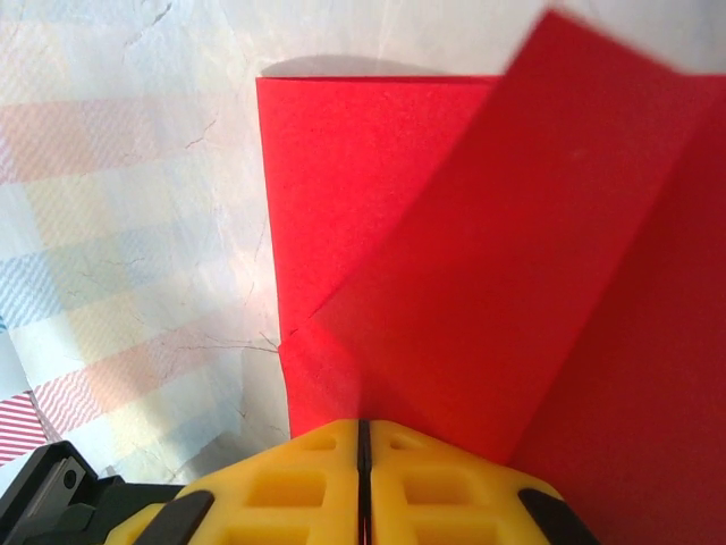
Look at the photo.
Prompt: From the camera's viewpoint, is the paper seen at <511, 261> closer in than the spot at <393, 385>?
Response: yes

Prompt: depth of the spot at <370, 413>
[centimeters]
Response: Approximately 9.2 cm.

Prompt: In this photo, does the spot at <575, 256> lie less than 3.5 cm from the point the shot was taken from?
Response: no

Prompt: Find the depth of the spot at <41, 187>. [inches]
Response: Approximately 8.3 in.

